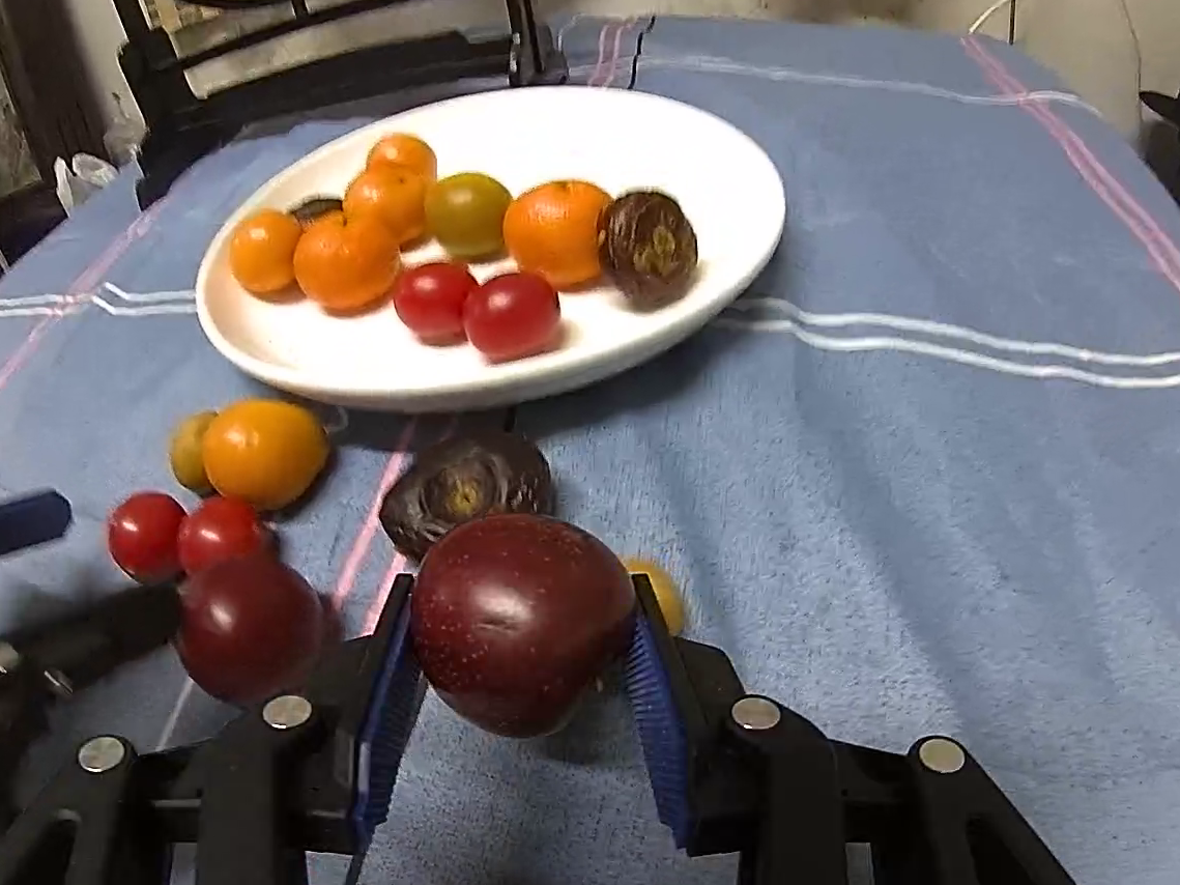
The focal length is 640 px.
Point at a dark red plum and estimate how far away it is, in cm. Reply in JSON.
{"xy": [520, 638], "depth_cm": 9.3}
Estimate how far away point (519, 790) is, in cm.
13.0
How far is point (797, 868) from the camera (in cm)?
4.9
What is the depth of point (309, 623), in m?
0.145
